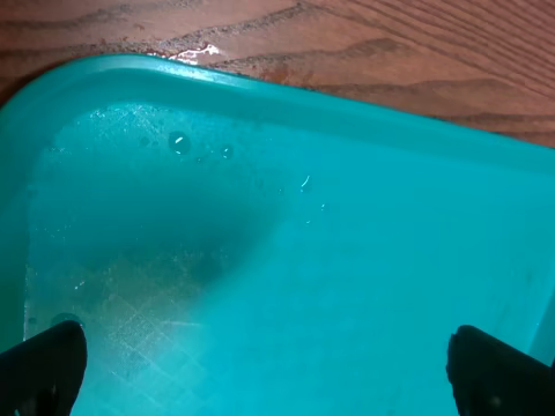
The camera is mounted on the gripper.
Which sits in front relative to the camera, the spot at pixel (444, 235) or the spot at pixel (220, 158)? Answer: spot at pixel (220, 158)
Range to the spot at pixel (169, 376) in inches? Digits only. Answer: 6.7
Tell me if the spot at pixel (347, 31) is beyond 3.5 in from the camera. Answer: Yes.
